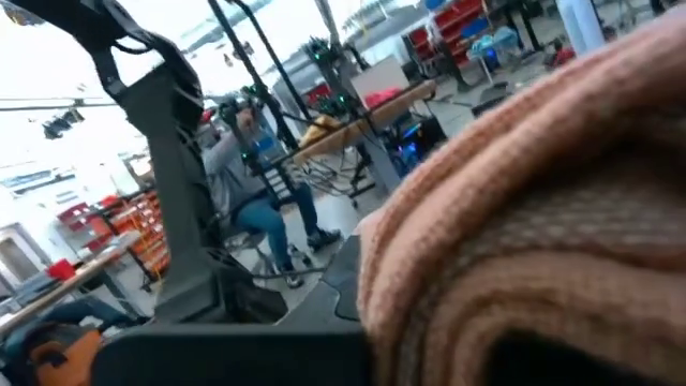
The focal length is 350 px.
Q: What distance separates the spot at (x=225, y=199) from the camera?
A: 2.4m.
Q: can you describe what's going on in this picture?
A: it's a tilted, slightly blurry view of a busy workshop, with a folded pinkish-orange knit or towel-like fabric filling the right side up close. someone in a grey top and blue pants is sitting near a workbench with black equipment around them. there are red and orange storage units and more benches in the background.
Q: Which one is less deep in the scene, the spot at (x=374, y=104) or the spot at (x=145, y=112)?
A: The spot at (x=145, y=112).
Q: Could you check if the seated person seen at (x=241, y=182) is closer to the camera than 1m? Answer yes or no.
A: No.
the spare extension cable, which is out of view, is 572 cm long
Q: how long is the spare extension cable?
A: 572 cm
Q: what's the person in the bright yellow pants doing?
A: the pants are blue, and they're sitting
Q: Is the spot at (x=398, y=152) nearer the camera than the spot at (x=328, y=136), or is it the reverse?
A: The spot at (x=328, y=136).
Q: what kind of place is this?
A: it looks like a bright, cluttered workshop or lab with benches and storage bins.
